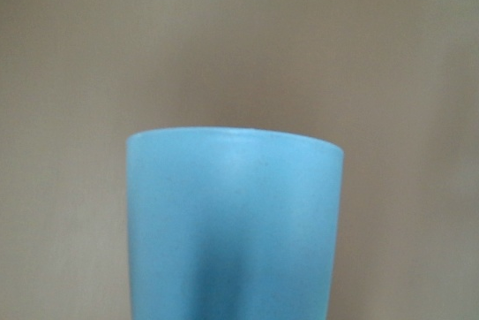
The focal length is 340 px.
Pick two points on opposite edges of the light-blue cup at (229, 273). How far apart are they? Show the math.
Real span ~ 6.1 cm
Edges: (130, 273), (331, 273)
Span in the image = 331 - 130 = 201 px
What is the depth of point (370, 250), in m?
0.521
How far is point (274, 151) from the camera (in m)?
0.084
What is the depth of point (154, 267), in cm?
9.2
